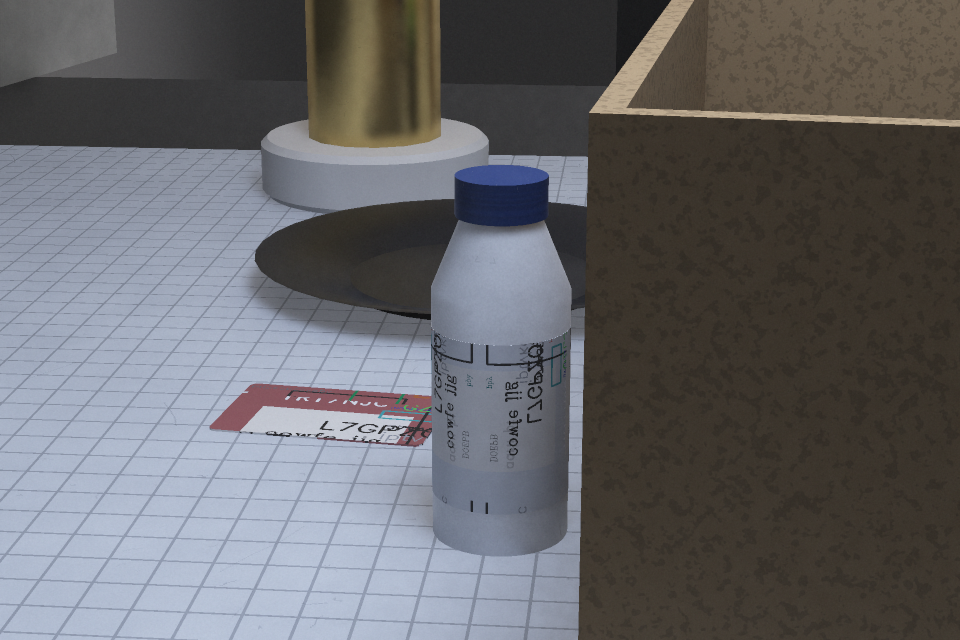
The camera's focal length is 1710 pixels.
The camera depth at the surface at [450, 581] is 54 cm.
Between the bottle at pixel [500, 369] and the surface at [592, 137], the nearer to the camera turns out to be the surface at [592, 137].
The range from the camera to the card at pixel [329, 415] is 68 cm.
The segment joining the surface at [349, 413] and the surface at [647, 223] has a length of 31 cm.
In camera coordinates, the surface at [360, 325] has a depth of 80 cm.
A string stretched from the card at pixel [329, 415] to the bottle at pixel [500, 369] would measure 16 cm.
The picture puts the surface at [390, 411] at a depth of 69 cm.
